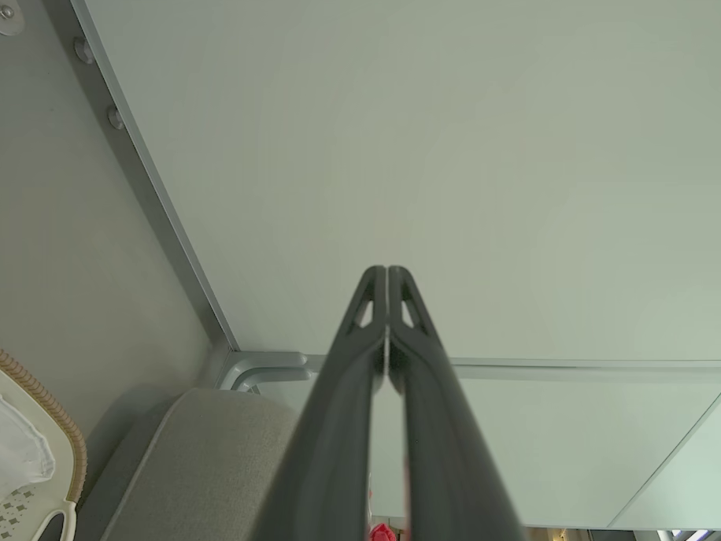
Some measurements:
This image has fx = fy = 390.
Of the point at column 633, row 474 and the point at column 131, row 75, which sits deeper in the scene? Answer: the point at column 633, row 474
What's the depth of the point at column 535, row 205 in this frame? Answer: approximately 585 millimetres
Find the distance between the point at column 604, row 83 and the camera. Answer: approximately 458 millimetres
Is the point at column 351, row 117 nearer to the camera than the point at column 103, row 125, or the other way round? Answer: the point at column 351, row 117
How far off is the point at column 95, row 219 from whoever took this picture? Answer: approximately 607 millimetres
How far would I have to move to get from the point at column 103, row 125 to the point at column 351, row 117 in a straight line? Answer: approximately 416 millimetres
